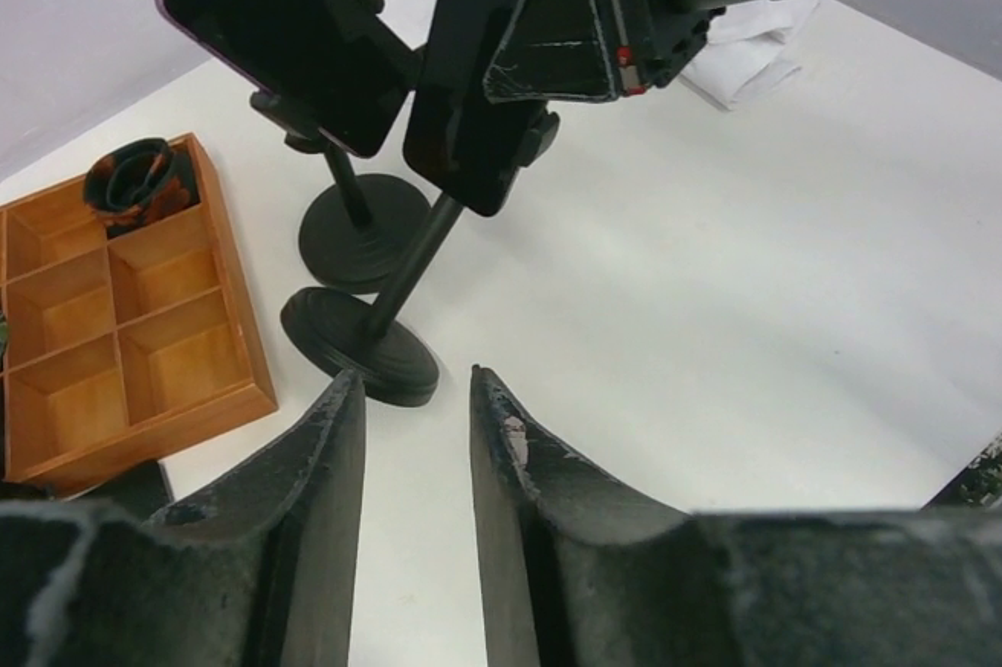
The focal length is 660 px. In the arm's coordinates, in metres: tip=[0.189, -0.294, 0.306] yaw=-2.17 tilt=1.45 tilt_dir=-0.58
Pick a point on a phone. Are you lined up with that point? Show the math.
Phone: pixel (287, 34)
Going straight down, the gripper lands at: (494, 590)
Error right in the picture ≈ -0.077 m
Error up in the picture ≈ 0.227 m
Picture right, in the arm's axes = (cos(yaw), sin(yaw)) = (cos(-2.17), sin(-2.17)) = (-0.564, -0.826)
Picture up, in the arm's axes = (-sin(yaw), cos(yaw)) = (0.826, -0.564)
Move = error right × picture right + error up × picture up = -0.077 × (-0.564, -0.826) + 0.227 × (0.826, -0.564) = (0.231, -0.064) m
Target = tip + move = (0.189, -0.294) + (0.231, -0.064) = (0.420, -0.358) m
Distance to move = √(0.231² + (-0.064)²) = 0.240 m
Lined up (within 0.02 m)? 0.240 ≥ 0.02, so no
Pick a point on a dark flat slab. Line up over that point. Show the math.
Dark flat slab: pixel (463, 103)
Going straight down, the gripper lands at: (494, 590)
Error right in the picture ≈ 0.007 m (measured parallel to the ground, though from here the point appears left of the landing spot)
Error up in the picture ≈ 0.204 m
Picture right, in the arm's axes = (cos(yaw), sin(yaw)) = (cos(-2.17), sin(-2.17)) = (-0.564, -0.826)
Picture up, in the arm's axes = (-sin(yaw), cos(yaw)) = (0.826, -0.564)
Move = error right × picture right + error up × picture up = 0.007 × (-0.564, -0.826) + 0.204 × (0.826, -0.564) = (0.165, -0.121) m
Target = tip + move = (0.189, -0.294) + (0.165, -0.121) = (0.354, -0.415) m
Distance to move = √(0.165² + (-0.121)²) = 0.205 m
Lined up already (within 0.02 m)? 0.205 ≥ 0.02, so no
